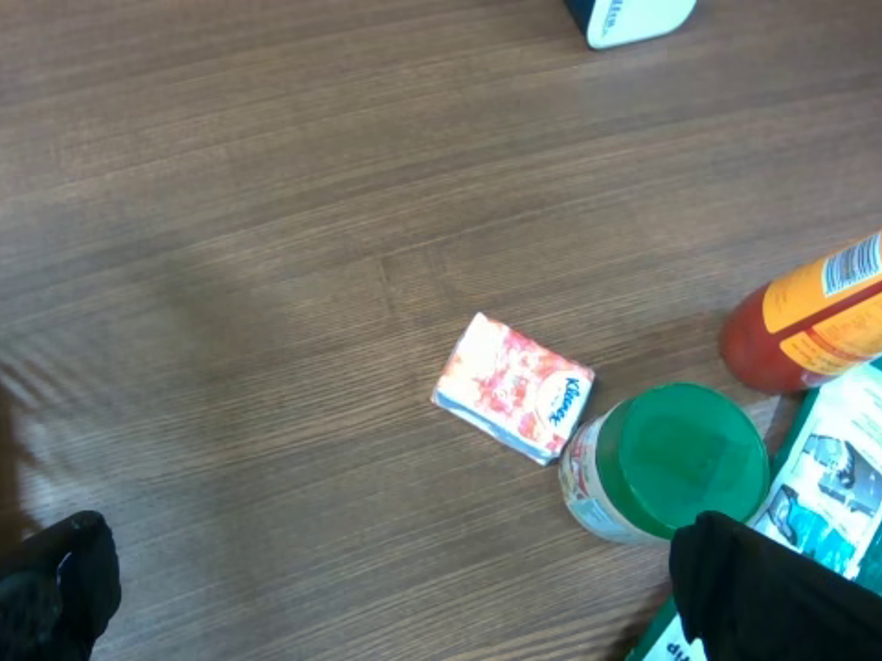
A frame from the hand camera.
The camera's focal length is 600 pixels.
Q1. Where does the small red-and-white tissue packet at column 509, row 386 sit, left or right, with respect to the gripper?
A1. Right

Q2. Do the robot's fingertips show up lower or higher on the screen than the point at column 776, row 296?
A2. Lower

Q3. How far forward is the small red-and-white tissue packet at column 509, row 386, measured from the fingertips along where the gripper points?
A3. 20.0 centimeters

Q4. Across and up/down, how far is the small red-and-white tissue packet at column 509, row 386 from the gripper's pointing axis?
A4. Right by 5.6 centimeters, down by 9.2 centimeters

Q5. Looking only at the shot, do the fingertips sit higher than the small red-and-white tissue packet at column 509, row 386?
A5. No

